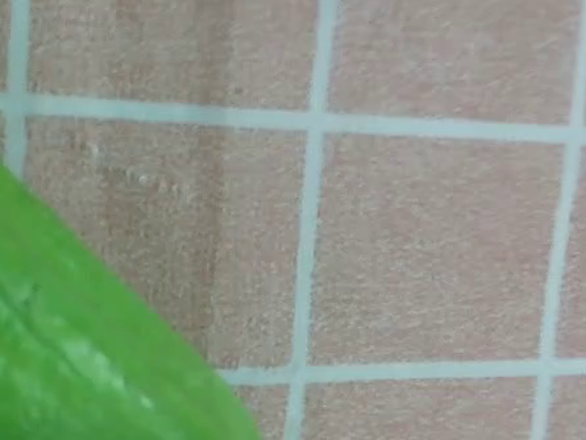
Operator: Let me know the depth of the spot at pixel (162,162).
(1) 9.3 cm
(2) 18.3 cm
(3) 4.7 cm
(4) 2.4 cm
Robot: 2
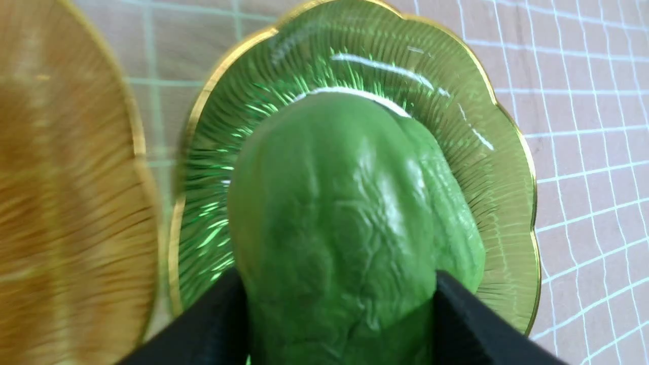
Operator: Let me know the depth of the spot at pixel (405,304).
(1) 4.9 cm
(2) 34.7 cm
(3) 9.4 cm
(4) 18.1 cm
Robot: 3
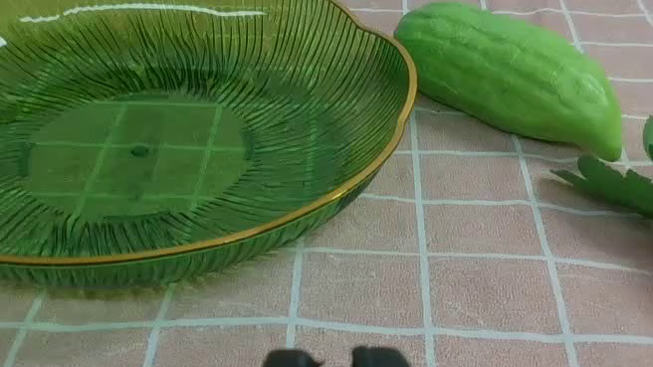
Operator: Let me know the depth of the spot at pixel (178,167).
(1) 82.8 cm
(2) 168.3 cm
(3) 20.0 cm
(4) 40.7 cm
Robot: 4
